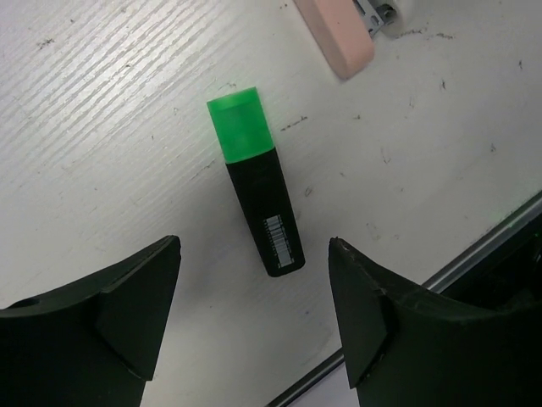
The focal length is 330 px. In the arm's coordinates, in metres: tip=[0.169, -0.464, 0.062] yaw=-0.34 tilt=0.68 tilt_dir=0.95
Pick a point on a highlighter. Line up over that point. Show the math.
Highlighter: at (256, 199)
Spot straight below the gripper: (238, 217)
Gap right in the image: about 0.008 m
Gap up in the image: about 0.013 m
Image right, in the arm's axes = (cos(yaw), sin(yaw)) = (cos(-0.34), sin(-0.34)) = (0.943, -0.333)
Image up, in the arm's axes = (-sin(yaw), cos(yaw)) = (0.333, 0.943)
Move = gap right * image right + gap up * image up = 0.008 * (0.943, -0.333) + 0.013 * (0.333, 0.943) = (0.012, 0.010) m
Target = tip + move = (0.169, -0.464) + (0.012, 0.010) = (0.181, -0.454) m
Length of the move = sqrt(0.012^2 + 0.010^2) = 0.016 m
Lined up before moving (within 0.02 m)? 0.016 < 0.02, so yes
